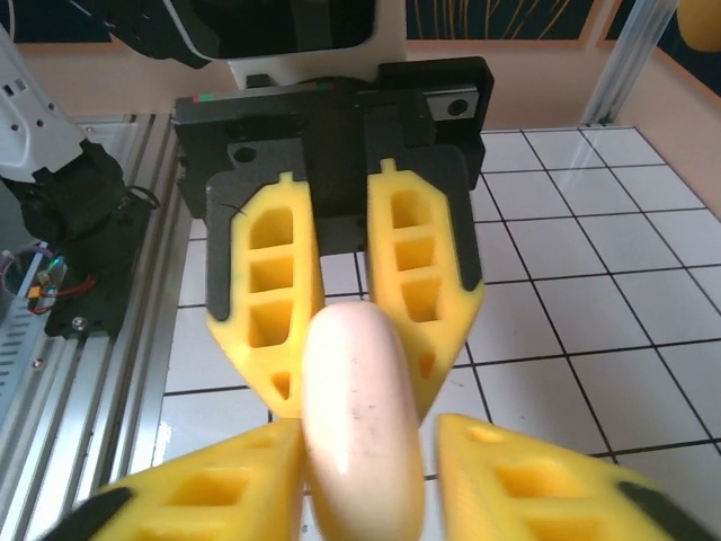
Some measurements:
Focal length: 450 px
So how much further back is the surface at (540,268) than the surface at (288,269), then? A rough figure will do. Say it as you would aloud. Answer: Sixteen inches
Need depth of the surface at (62,266) from the camera. A rough figure will do. Say it as you would aloud. Answer: Nineteen inches
whats closer to the camera the surface at (468,47) or the surface at (32,310) Answer: The surface at (32,310)
Say which is nearer to the lens: the surface at (323,76) or the surface at (311,302). Answer: The surface at (311,302)
How distant is the surface at (288,269) from the surface at (32,310)? A rough figure will do. Say it as you would aloud. Answer: Eighteen inches
